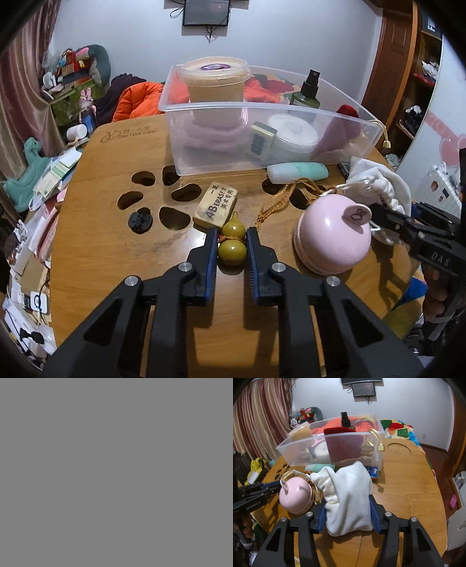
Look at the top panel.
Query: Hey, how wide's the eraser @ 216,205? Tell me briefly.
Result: Maybe 26 millimetres.
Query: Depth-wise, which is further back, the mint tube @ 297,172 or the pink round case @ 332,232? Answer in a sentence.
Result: The more distant is the mint tube.
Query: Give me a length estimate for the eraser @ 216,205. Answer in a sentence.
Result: It measures roughly 42 millimetres.
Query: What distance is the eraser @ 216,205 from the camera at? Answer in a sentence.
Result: I'd estimate 135 millimetres.
